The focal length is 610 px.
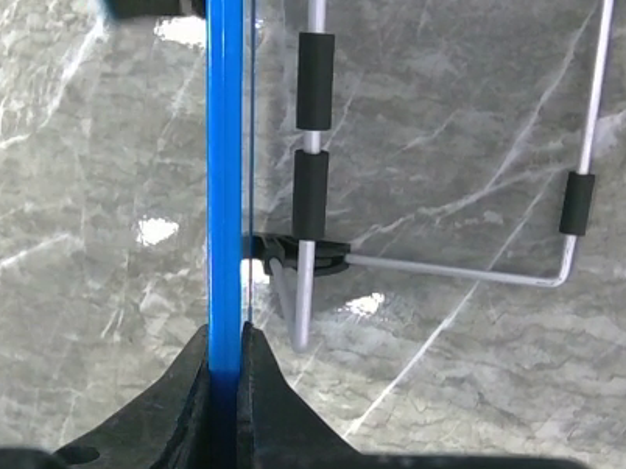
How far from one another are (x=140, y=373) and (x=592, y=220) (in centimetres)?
27.2

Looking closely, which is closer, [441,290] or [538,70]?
[538,70]

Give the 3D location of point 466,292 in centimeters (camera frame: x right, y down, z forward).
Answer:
(7.3, 2.8, 30.3)

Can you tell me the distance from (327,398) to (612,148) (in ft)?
0.611

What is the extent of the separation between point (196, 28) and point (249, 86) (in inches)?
1.72

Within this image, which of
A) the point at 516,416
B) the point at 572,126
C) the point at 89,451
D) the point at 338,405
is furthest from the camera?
the point at 338,405

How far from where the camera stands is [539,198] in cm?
28.4

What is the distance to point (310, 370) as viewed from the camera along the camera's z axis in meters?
0.340

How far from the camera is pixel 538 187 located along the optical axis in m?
0.283

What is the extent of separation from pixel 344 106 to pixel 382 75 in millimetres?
23

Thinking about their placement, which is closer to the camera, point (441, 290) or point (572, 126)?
point (572, 126)

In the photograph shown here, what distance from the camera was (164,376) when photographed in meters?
0.105

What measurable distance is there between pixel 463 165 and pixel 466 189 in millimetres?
11

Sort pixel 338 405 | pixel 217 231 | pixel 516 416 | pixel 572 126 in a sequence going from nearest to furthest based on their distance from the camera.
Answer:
pixel 217 231 < pixel 572 126 < pixel 516 416 < pixel 338 405

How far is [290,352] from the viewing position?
34.2cm

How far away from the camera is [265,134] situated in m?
0.322

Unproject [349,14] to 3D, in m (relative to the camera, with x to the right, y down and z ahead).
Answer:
(0.017, -0.104, 0.297)

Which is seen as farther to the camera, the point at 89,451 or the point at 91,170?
the point at 91,170

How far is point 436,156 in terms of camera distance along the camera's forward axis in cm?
29.6

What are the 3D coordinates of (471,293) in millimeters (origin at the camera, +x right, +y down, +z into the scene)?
(75, 29, 302)

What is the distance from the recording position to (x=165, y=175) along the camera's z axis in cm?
34.8

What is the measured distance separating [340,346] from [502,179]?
0.119 meters

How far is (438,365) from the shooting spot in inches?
12.37
